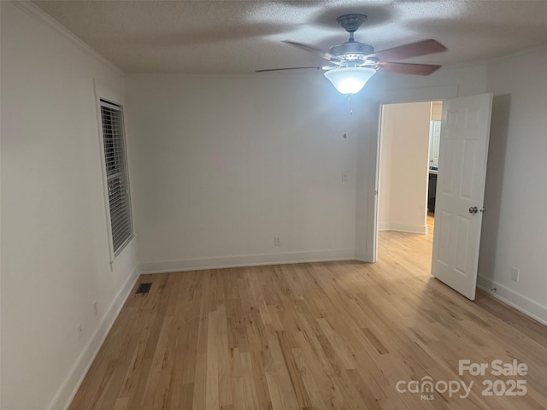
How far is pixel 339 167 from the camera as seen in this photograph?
4.52m

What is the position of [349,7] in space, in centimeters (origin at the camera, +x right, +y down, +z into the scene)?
(42, -110, 202)

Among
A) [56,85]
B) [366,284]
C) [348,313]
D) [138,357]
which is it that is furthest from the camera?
[366,284]

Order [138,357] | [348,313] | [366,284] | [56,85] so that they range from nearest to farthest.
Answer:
[56,85]
[138,357]
[348,313]
[366,284]

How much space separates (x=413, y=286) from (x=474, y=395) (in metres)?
1.66

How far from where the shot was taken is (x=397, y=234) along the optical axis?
5.97 meters

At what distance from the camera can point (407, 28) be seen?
7.97ft

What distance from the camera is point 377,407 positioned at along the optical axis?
2.18 metres

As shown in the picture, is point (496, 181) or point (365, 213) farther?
point (365, 213)

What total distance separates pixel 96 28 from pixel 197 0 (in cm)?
90

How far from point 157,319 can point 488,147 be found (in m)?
3.45

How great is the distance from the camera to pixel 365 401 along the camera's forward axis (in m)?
2.23

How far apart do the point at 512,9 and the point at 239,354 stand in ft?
9.33

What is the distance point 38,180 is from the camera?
1.97 metres

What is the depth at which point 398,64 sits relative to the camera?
91.0 inches

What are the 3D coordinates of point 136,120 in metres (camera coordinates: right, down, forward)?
(-1.52, -0.94, 4.03)

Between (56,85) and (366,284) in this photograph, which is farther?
(366,284)

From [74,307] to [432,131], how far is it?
792cm

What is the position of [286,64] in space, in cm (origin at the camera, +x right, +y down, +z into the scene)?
(13, -136, 351)

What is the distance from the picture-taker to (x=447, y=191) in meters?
3.83

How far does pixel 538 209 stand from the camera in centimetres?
314

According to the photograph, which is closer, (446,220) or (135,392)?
(135,392)

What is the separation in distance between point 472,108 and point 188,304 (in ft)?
10.8
